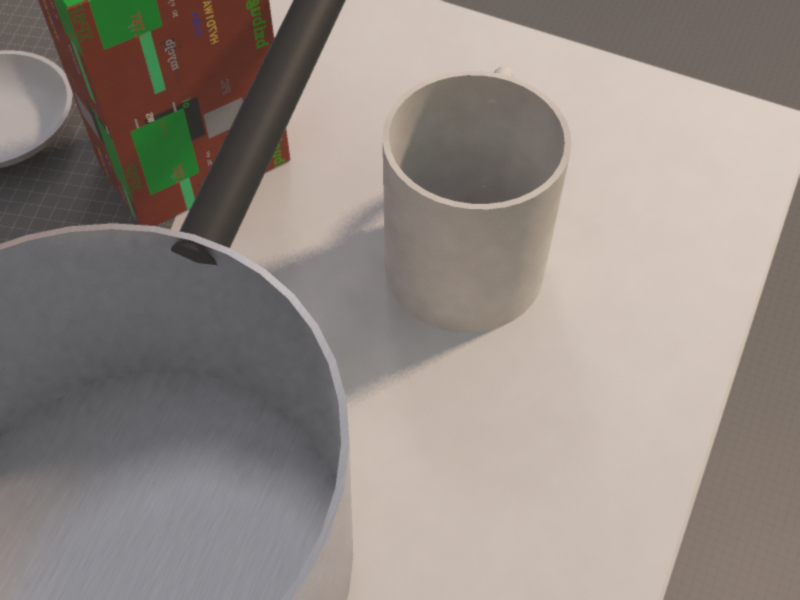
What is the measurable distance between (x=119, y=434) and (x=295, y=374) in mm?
103

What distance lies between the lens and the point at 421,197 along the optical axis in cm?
43.3

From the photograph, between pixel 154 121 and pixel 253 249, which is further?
pixel 253 249

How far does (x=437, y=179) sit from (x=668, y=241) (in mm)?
134

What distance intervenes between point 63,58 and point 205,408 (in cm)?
19.2

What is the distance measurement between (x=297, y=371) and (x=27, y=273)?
121mm

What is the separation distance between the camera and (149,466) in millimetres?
462

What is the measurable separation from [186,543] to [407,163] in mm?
215

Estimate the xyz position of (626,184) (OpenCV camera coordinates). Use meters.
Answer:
(0.131, -0.067, 0.567)

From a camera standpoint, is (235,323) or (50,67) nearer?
(235,323)

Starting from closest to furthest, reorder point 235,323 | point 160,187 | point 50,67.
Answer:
point 235,323 < point 160,187 < point 50,67

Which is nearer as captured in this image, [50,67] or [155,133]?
[155,133]

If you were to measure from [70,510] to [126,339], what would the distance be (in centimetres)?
8.2

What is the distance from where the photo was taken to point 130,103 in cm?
47.5

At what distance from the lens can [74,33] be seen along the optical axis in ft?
1.42

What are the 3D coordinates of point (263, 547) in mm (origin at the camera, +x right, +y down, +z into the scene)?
(-61, 111, 440)

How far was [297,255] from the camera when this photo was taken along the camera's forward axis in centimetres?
53.8

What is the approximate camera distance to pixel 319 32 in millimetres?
445

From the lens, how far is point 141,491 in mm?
455

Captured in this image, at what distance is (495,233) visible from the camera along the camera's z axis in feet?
1.45

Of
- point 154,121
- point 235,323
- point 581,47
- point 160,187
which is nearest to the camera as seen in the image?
point 235,323

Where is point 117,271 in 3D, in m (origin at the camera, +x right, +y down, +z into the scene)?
(-0.123, -0.012, 0.424)

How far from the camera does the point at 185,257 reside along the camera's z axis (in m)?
0.41
